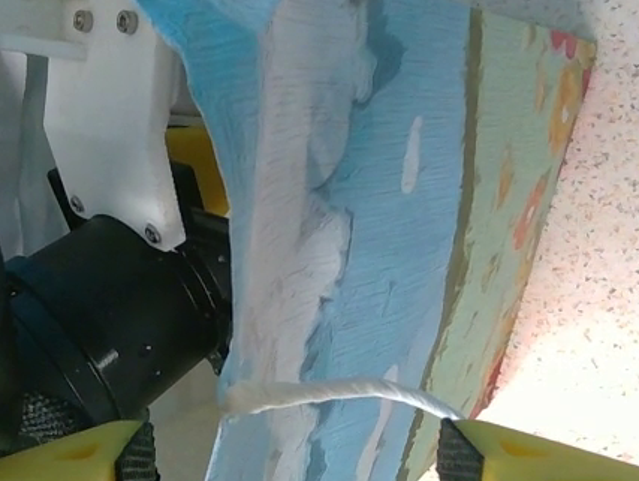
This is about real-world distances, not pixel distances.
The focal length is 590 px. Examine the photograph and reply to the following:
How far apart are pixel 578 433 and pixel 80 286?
0.29 metres

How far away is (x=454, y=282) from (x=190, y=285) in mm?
92

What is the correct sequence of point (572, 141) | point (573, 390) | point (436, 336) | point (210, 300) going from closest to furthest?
1. point (210, 300)
2. point (436, 336)
3. point (572, 141)
4. point (573, 390)

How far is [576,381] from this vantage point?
0.32 meters

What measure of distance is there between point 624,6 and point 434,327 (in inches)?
7.38

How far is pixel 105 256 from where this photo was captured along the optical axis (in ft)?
0.50

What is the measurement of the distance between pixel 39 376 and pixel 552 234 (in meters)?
0.26

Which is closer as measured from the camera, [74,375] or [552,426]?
[74,375]

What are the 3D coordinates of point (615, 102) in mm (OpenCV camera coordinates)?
(142, -66, 286)

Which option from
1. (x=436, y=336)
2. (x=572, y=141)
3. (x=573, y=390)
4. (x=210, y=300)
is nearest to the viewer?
(x=210, y=300)

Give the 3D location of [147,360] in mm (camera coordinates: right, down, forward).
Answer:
(-46, 32, 153)

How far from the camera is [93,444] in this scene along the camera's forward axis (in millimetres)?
80

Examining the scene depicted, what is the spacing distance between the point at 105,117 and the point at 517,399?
0.29 meters

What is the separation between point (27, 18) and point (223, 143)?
77 mm

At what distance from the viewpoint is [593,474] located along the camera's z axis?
0.239ft

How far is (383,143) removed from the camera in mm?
135

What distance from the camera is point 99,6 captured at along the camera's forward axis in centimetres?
13.9

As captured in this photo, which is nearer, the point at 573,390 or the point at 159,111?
the point at 159,111

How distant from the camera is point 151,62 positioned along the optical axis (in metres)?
0.14

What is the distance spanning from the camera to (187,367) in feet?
0.56

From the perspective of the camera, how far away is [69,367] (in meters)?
0.14

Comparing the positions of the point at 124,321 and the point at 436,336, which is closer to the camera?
the point at 124,321

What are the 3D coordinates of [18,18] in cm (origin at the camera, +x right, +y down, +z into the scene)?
(-7.1, -5.2, 13.3)
